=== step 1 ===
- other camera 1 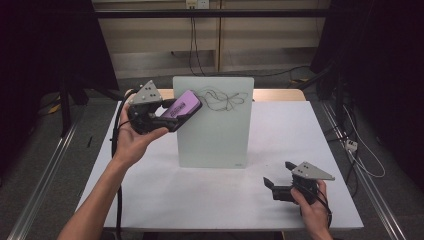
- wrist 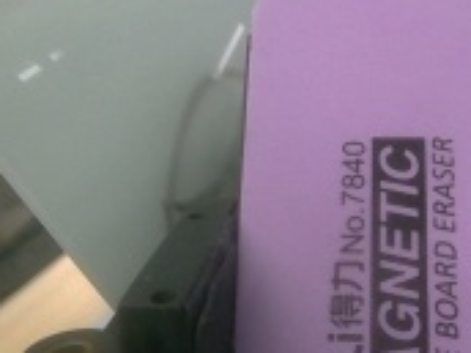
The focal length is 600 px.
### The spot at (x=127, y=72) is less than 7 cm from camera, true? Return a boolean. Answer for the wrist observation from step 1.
false

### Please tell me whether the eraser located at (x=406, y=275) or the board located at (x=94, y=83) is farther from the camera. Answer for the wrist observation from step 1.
the board

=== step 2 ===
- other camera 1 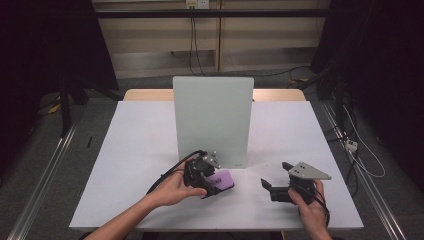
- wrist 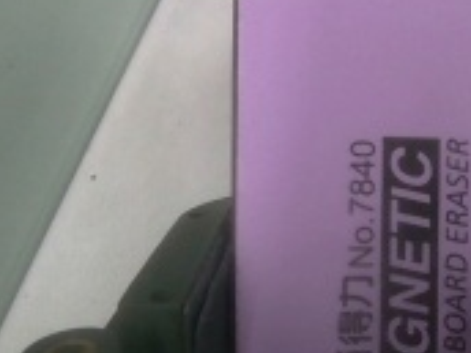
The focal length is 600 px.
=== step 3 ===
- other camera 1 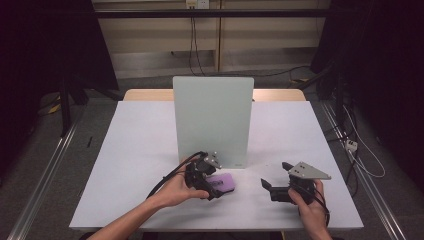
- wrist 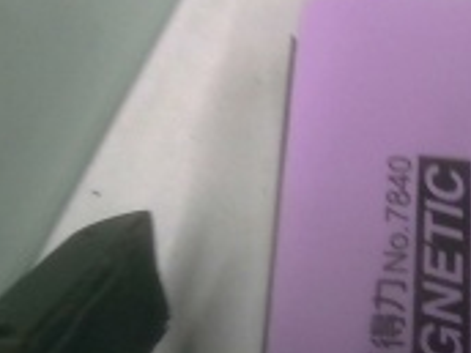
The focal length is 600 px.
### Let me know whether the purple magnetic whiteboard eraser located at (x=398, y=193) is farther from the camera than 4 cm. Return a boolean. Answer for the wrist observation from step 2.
true

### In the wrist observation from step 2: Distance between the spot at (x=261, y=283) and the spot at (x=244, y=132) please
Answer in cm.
2.1 cm

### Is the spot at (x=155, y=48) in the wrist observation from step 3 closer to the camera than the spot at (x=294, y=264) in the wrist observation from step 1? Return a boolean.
false

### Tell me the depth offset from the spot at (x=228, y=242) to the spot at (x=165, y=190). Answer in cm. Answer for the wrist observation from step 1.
5.6 cm

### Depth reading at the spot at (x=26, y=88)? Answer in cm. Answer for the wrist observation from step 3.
10.9 cm

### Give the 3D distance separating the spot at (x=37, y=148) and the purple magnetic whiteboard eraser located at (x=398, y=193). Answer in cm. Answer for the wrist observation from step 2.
7.8 cm

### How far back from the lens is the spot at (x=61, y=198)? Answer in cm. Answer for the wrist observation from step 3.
12.1 cm

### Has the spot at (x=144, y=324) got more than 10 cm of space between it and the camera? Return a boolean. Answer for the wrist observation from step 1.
false

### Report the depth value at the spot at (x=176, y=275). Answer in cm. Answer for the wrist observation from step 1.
7.8 cm

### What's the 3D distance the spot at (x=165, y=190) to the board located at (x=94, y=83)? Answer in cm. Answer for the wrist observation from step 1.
2.8 cm

